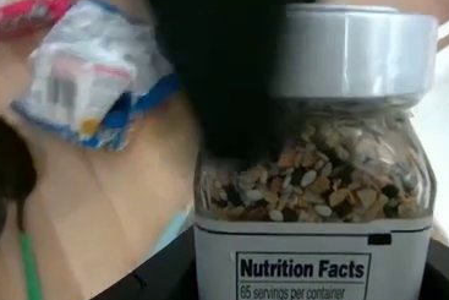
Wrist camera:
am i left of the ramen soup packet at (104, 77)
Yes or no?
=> No
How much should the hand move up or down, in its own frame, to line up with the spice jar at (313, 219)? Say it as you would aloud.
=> Up: one inch
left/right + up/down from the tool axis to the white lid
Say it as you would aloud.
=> Right: zero inches, then up: two inches
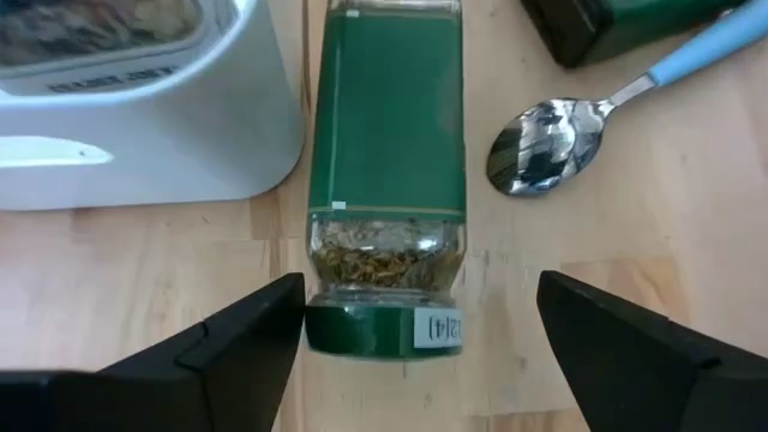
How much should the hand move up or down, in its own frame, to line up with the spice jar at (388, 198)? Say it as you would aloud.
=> Up: one inch
